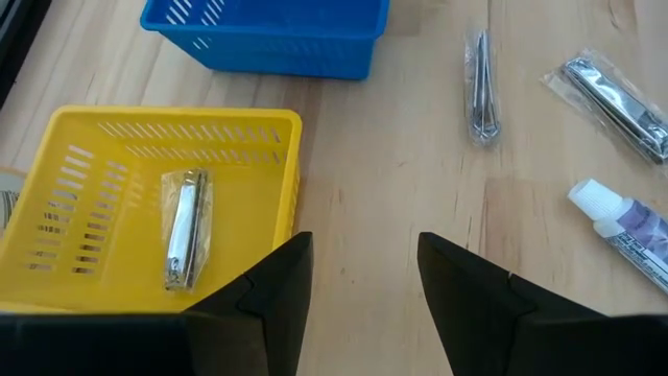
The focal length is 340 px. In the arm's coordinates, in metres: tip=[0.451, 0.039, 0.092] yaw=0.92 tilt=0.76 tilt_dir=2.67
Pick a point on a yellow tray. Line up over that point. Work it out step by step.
Yellow tray: at (81, 256)
Spot straight below the gripper: (381, 285)
Offset right in the image ~ -0.185 m
Offset up in the image ~ 0.017 m
Image right, in the arm's axes = (cos(yaw), sin(yaw)) = (cos(0.92), sin(0.92)) = (0.606, 0.796)
Image up, in the arm's axes = (-sin(yaw), cos(yaw)) = (-0.796, 0.606)
Move = offset right * image right + offset up * image up = -0.185 * (0.606, 0.796) + 0.017 * (-0.796, 0.606) = (-0.126, -0.137) m
New position = tip + move = (0.451, 0.039) + (-0.126, -0.137) = (0.325, -0.098) m
Length of the move = sqrt((-0.126)**2 + (-0.137)**2) = 0.186 m
Already lined up (within 0.02 m)? 0.186 >= 0.02, so no
